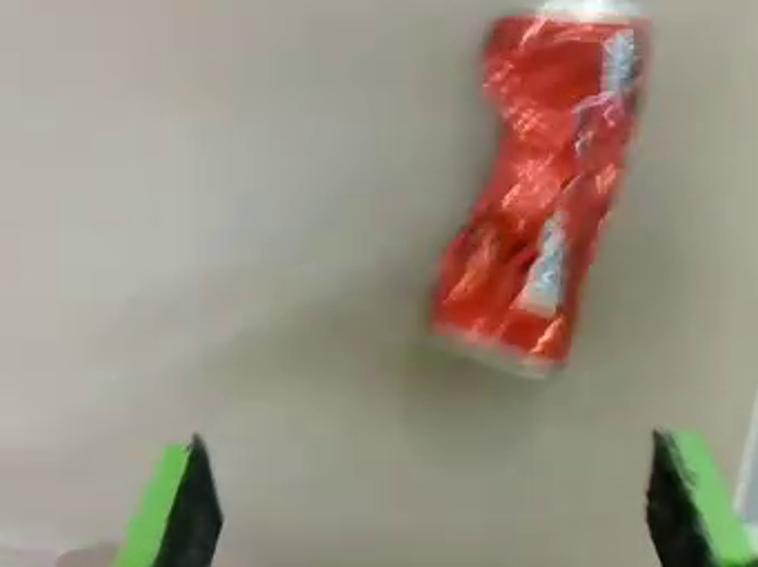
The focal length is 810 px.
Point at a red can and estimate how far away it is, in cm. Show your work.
Location: (543, 192)
Edges: (505, 356), (578, 4)
Apparent size = √((578 - 505)² + (356 - 4)²) = 359 px
Physical size ≈ 11.9 cm
Depth = focal length · physical size / apparent size = 810 · 11.9 / 359 = 26.8 cm
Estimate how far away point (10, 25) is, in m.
0.282
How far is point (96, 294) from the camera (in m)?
0.292
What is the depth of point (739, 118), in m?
0.308
